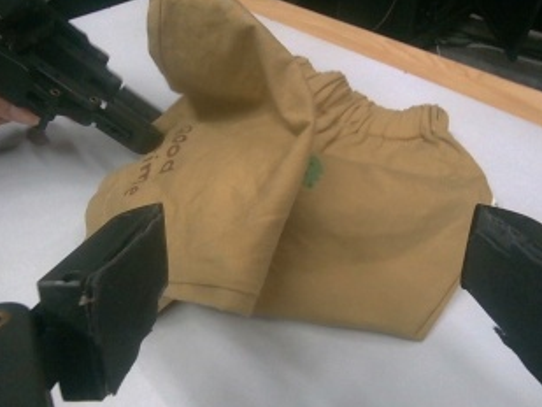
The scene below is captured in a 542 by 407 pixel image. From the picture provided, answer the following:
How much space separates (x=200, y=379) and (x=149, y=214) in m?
0.131

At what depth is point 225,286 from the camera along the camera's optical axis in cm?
14.4

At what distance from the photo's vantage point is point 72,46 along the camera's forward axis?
260mm

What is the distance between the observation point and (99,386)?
2.57 inches

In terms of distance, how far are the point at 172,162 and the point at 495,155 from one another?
24.7cm

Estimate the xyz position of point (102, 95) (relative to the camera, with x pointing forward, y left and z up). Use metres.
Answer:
(0.263, 0.116, 0.074)

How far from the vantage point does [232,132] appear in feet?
0.648

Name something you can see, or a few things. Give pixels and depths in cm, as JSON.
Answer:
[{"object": "shorts", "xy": [362, 197], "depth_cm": 21.4}]

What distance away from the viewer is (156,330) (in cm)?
20.5

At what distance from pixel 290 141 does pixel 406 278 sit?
104mm

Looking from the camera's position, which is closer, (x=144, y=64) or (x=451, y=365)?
(x=451, y=365)

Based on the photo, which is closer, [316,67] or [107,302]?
[107,302]

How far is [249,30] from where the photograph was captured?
162mm

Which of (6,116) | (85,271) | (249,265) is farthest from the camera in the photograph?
(6,116)

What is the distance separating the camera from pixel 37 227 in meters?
0.259

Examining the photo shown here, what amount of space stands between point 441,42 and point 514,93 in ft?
5.474

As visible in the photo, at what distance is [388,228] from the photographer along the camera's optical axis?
8.44 inches

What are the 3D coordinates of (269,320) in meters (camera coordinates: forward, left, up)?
(0.207, 0.001, -0.063)
